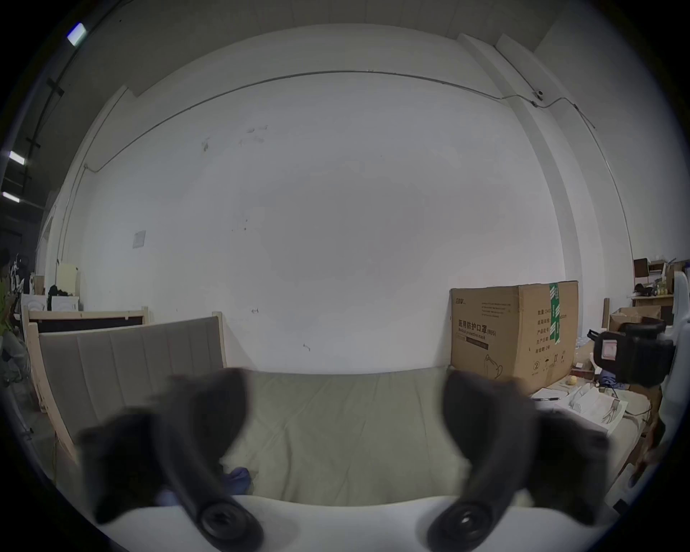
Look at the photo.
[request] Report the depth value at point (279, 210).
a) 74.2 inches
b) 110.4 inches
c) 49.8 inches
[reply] c) 49.8 inches
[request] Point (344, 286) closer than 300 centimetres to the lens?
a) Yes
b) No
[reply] a) Yes
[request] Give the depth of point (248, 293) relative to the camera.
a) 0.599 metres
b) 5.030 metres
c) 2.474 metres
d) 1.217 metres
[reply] d) 1.217 metres
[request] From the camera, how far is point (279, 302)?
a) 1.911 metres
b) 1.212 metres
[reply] b) 1.212 metres
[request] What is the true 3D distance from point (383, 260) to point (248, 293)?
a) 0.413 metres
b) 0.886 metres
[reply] b) 0.886 metres
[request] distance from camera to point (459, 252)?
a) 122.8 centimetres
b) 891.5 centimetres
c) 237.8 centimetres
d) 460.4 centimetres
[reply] a) 122.8 centimetres
